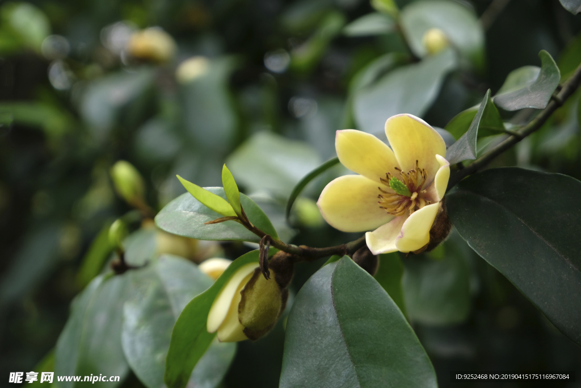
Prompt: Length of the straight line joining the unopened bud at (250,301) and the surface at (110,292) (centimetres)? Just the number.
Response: 7.3

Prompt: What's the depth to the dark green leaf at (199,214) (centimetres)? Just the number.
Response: 13.0

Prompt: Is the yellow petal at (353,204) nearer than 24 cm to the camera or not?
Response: yes

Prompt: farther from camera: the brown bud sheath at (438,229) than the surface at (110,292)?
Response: no

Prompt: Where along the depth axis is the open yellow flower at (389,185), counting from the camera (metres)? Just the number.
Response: 0.132

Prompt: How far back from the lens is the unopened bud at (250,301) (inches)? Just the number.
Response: 4.9

